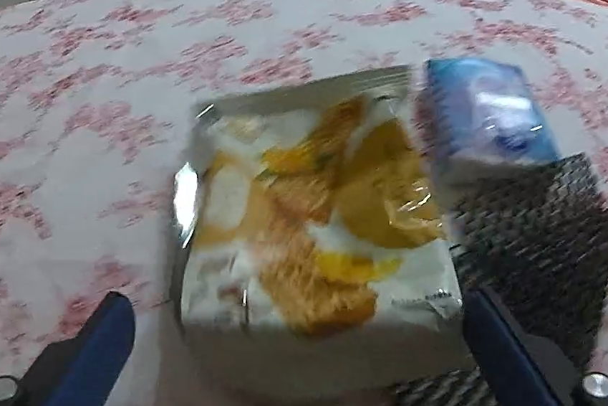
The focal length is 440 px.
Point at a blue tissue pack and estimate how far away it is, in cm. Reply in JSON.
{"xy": [489, 123], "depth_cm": 17.9}
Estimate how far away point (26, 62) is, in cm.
27.6
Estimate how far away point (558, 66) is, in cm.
24.8
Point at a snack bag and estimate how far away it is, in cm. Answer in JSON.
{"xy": [318, 281], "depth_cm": 11.3}
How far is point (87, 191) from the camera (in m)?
0.189
